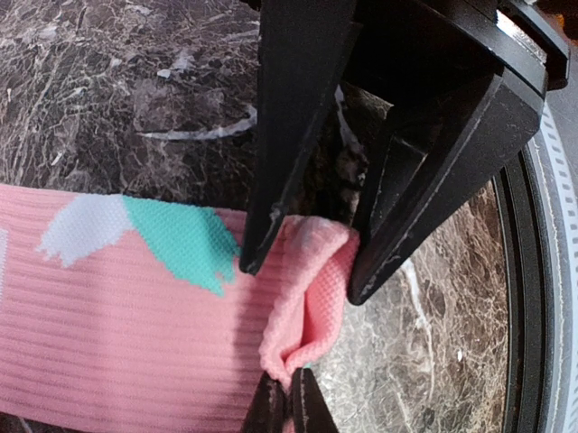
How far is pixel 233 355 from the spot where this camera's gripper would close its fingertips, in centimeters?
2.0

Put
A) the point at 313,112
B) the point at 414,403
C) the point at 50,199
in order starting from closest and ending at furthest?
the point at 313,112
the point at 50,199
the point at 414,403

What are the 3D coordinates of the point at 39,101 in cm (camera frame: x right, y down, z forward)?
(-10.5, -5.0, 9.9)

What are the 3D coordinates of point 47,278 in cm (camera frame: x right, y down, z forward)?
(-7.9, 2.1, 8.3)

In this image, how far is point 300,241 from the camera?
0.324 ft

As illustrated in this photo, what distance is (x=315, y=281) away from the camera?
0.310ft

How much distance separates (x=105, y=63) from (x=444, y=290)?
184mm

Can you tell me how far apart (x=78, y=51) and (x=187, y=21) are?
5.5 centimetres

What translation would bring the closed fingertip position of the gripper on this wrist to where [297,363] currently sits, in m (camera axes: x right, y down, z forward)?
(0.002, -0.010, -0.005)

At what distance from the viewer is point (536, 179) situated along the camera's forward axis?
6.49 inches

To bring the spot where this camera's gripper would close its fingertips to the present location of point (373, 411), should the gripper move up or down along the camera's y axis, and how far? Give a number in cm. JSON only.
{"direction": "down", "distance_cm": 2.5}

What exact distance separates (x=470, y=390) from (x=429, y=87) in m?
0.141

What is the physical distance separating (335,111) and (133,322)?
117 millimetres

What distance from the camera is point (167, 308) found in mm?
93

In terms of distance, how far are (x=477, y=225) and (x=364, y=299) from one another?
0.309 ft

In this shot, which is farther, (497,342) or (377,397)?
(497,342)

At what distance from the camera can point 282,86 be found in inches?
2.32

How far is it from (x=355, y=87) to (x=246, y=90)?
2.11 inches

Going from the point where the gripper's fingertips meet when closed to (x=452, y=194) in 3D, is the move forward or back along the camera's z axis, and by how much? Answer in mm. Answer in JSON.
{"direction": "back", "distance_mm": 22}

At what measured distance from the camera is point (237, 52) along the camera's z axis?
127mm

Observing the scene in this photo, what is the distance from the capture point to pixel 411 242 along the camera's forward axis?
0.077 m

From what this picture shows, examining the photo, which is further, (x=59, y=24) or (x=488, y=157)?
(x=59, y=24)

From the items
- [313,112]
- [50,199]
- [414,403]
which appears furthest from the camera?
[414,403]

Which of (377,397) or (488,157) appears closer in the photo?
(488,157)

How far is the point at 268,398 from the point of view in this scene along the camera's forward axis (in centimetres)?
7.2

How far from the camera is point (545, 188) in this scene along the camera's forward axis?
0.163 metres

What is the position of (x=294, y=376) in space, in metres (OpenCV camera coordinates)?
(0.004, 0.047, 0.083)
